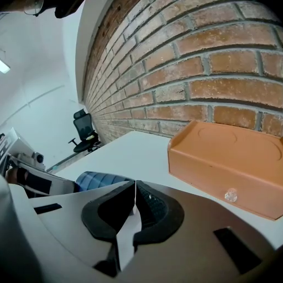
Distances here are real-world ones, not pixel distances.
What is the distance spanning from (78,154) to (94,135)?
1.214m

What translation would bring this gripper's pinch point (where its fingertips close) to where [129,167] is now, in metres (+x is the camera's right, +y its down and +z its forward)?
(-0.017, 0.022, 0.124)

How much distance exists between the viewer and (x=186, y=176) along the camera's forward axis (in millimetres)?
140

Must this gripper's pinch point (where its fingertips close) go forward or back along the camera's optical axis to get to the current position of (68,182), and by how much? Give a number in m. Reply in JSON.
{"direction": "back", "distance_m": 0.025}

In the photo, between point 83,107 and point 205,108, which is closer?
point 205,108

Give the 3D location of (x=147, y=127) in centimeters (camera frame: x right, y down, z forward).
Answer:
(3.0, -6.6, 38.5)

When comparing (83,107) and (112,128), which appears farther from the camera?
(83,107)

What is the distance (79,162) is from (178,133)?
15.93 inches

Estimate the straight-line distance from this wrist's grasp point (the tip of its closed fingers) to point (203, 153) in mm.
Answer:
116

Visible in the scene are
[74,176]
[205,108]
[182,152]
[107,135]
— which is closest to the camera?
[182,152]

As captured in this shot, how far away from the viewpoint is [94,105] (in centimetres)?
100.3

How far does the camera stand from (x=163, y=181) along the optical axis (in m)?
0.167

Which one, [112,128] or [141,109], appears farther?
[112,128]

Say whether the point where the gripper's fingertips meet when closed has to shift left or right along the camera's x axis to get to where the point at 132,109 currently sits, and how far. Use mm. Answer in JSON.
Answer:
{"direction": "left", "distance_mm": 26}

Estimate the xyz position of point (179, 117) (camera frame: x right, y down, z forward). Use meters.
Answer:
(0.119, -0.073, 0.242)

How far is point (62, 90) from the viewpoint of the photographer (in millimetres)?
1532

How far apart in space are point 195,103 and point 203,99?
0.075 ft

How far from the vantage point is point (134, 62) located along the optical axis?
247mm

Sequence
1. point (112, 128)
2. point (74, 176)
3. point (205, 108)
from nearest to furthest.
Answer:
point (205, 108) → point (74, 176) → point (112, 128)

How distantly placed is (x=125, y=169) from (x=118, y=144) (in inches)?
7.37

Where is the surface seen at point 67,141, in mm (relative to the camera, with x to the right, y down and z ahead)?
(-2194, -1, 1937)

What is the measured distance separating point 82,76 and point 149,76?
1.038 metres

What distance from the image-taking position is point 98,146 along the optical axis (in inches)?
84.66

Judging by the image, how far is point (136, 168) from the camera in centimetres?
21.9

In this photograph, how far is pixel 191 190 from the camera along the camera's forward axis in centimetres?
13.2

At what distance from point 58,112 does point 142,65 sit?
276.4cm

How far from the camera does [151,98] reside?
287 mm
